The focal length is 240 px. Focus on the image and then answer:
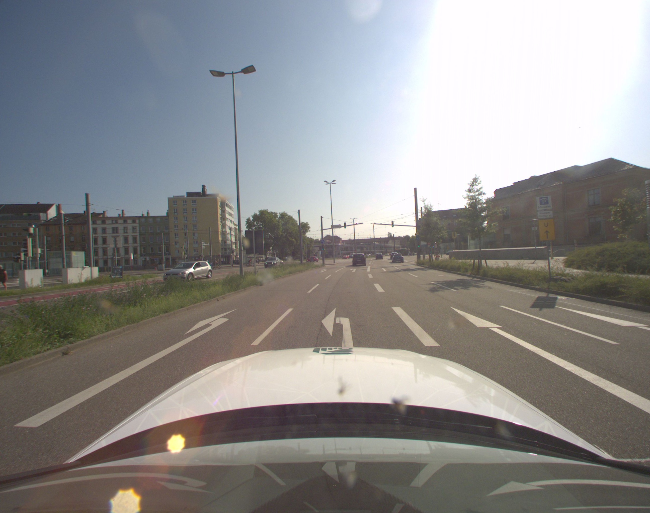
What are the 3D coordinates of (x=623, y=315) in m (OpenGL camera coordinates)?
(6.82, -1.38, -5.64)

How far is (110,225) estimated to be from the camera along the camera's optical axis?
77500 millimetres

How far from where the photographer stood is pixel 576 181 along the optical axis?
36816mm

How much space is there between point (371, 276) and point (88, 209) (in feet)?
75.4

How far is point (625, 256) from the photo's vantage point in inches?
475

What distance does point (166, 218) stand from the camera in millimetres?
79747

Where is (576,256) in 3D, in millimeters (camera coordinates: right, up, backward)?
(15877, -62, -15649)

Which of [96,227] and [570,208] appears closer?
[570,208]

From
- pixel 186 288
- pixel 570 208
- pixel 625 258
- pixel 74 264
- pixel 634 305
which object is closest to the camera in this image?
pixel 634 305

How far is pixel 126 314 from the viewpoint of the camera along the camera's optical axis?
549 centimetres

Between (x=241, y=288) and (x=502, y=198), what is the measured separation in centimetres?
5347

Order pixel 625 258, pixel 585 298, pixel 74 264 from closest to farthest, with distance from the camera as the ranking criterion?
pixel 585 298, pixel 625 258, pixel 74 264

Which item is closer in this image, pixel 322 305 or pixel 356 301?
pixel 322 305

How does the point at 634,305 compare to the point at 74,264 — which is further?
the point at 74,264

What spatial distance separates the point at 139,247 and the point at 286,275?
277ft

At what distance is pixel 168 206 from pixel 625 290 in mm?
96664

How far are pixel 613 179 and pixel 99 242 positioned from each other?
4734 inches

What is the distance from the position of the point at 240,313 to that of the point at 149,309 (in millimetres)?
2198

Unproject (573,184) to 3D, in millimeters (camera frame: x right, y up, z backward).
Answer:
(37490, 10729, -37406)

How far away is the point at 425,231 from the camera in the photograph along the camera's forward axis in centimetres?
2648

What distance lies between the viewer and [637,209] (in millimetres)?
16109

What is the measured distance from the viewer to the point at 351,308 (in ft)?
22.9

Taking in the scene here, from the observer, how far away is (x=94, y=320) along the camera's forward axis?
534 centimetres
